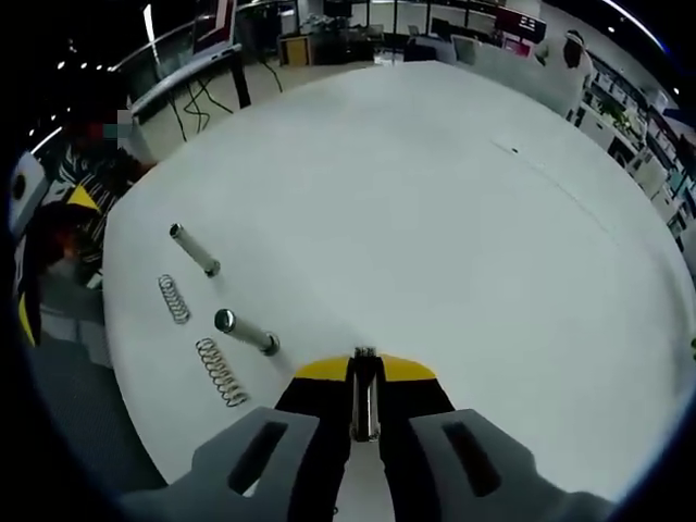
Query: Depth of point [220, 141] from the viewer? [cm] Tell me briefly.
Result: Point [220, 141] lies at roughly 31.2 centimetres from the camera.
Query: Can you tell how far point [385, 104] is from the camera? [cm] Tell me briefly.
Result: Point [385, 104] has a depth from the camera of 34.8 centimetres.
Query: Report the point-to-point distance between point [201, 312] and point [220, 141]. [cm] Answer in a sentence.
Result: A straight line from point [201, 312] to point [220, 141] would be 31.2 centimetres long.
Query: At what distance from the camera does point [255, 172] appear? [cm] Tell me briefly.
Result: The camera's distance to point [255, 172] comes out to 24.9 centimetres.
Query: distance from camera to point [201, 312]? [cm] Tell me briefly.
Result: Point [201, 312] is at a depth of 15.8 centimetres.
Query: how far is point [287, 170] from point [264, 72] in real life
[cm] Tell me briefly.
Result: Point [264, 72] and point [287, 170] sit about 496.6 centimetres from each other.
Query: What's nearer the camera in this picture, point [264, 72] or point [346, 208]? Answer in a sentence.
Result: From the camera's viewpoint, the closer of point [264, 72] and point [346, 208] is point [346, 208].
